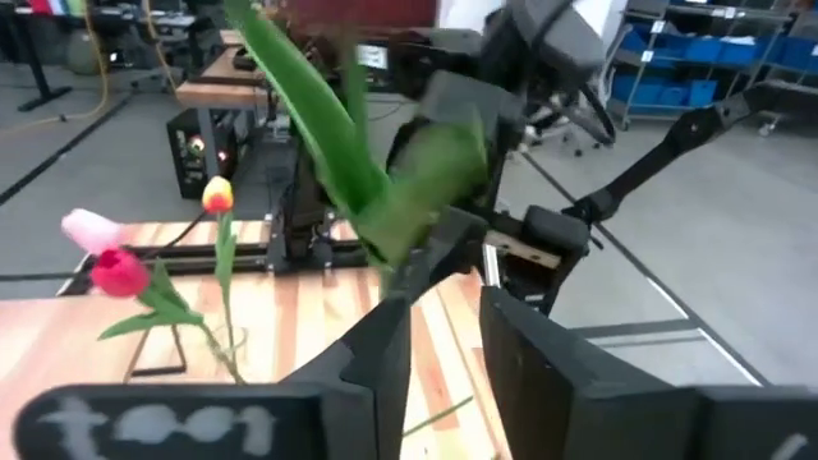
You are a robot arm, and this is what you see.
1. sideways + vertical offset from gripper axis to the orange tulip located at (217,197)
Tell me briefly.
Shift 234 mm left and 67 mm down.
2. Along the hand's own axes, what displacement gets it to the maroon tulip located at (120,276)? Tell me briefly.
Shift 246 mm left, 90 mm down and 202 mm forward.
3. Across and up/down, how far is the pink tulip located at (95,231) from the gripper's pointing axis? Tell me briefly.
Shift 283 mm left and 63 mm down.
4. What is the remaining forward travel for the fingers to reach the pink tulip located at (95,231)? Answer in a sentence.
In the gripper's forward direction, the gap from the tips to the pink tulip located at (95,231) measures 234 mm.
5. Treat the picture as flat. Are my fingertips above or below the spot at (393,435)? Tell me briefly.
In the picture, the fingertips are above the spot at (393,435).
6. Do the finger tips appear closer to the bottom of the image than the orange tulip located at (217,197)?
Yes.
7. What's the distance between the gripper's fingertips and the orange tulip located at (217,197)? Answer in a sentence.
Distance from the claw tips to the orange tulip located at (217,197) is estimated at 436 mm.
